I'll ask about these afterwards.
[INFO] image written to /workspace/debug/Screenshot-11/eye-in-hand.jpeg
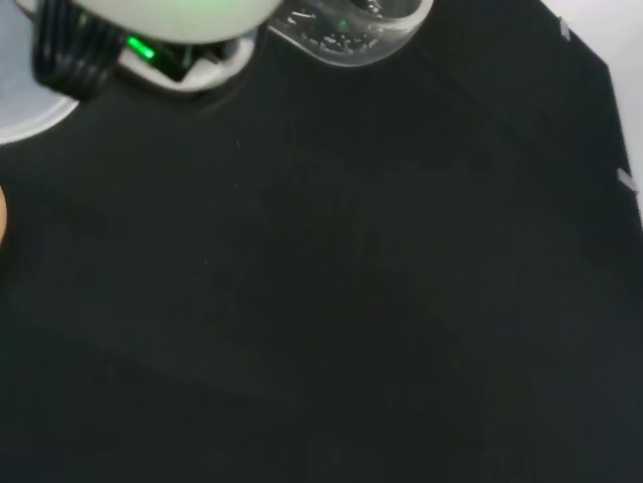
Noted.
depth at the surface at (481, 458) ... 46.1 cm
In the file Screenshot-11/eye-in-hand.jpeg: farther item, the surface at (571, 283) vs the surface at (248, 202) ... the surface at (571, 283)
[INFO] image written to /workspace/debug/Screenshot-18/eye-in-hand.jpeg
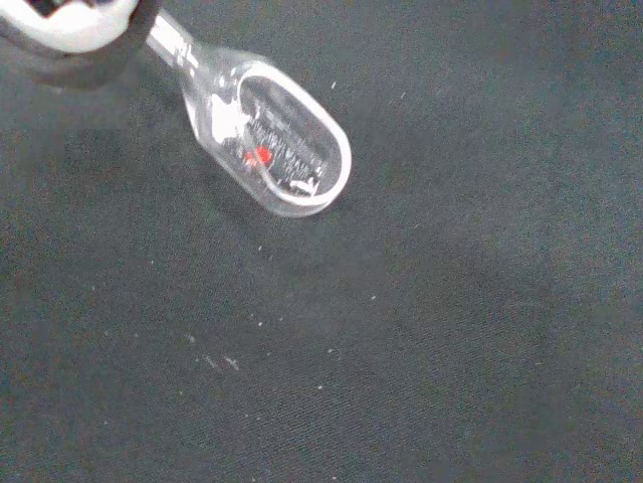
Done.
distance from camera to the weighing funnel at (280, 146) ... 20.8 cm
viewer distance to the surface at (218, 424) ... 17.9 cm
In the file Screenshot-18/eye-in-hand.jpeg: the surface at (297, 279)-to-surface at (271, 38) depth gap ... 4.1 cm
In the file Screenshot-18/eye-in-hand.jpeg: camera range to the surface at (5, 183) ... 19.7 cm
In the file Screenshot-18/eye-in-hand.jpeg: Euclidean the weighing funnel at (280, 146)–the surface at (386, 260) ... 5.3 cm
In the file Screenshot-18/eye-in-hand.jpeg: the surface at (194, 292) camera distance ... 19.4 cm
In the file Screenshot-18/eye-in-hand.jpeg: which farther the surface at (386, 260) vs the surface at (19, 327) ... the surface at (386, 260)
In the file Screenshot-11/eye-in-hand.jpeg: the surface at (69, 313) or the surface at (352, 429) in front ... the surface at (69, 313)
